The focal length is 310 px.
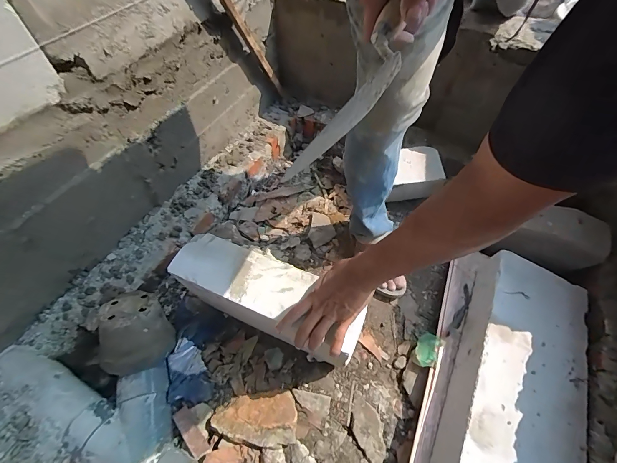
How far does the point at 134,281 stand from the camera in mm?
701

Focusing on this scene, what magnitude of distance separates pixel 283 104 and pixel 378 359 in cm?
85.0

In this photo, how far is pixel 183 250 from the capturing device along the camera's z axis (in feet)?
1.96

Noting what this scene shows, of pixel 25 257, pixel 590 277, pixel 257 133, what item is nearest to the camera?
pixel 25 257

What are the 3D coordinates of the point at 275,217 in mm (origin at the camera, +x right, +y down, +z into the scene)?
(-96, -39, 906)

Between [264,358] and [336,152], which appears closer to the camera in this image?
[264,358]

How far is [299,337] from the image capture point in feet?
1.64

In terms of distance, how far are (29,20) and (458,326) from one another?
95.4cm

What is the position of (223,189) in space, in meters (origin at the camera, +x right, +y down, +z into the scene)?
(-0.235, -0.115, 0.866)

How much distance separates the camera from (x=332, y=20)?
2.832 ft

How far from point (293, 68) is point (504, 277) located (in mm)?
857

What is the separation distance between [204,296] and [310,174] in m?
0.56

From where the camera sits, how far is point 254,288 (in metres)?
0.55

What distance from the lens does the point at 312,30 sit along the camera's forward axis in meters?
0.91

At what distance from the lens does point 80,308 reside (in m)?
0.66

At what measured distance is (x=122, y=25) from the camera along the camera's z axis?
575mm

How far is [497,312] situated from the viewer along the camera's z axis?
2.088 ft

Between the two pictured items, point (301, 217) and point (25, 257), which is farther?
point (301, 217)

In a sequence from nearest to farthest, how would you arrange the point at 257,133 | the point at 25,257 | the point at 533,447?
the point at 533,447, the point at 25,257, the point at 257,133

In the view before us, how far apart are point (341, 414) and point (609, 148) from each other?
60.8cm

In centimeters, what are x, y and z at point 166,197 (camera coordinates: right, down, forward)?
(-37.5, -9.0, 82.5)

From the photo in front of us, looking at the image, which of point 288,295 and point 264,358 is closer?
point 288,295

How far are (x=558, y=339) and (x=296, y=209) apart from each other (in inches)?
26.80
